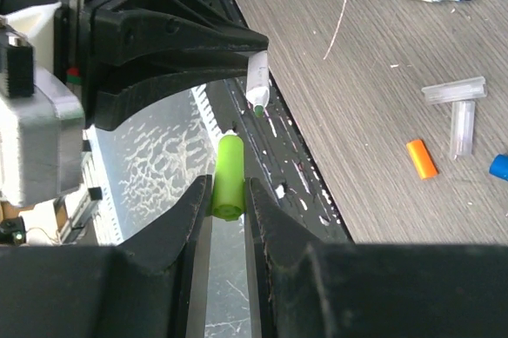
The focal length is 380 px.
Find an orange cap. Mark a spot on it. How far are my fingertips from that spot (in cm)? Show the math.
Where the fingertips would meet: at (226, 185), depth ~ 14.9 cm
Orange cap: at (427, 170), depth ~ 28.8 cm
Forward = object depth - fingertip depth = 28.8 - 14.9 = 13.9 cm
Right of the fingertips ~ 15.1 cm
Down from the fingertips ~ 0.5 cm
Distance = sqrt(forward**2 + right**2 + down**2) = sqrt(13.9**2 + 15.1**2 + 0.5**2) = 20.5 cm
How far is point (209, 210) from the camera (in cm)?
12.1
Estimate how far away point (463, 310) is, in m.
0.030
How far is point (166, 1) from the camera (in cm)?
21.6
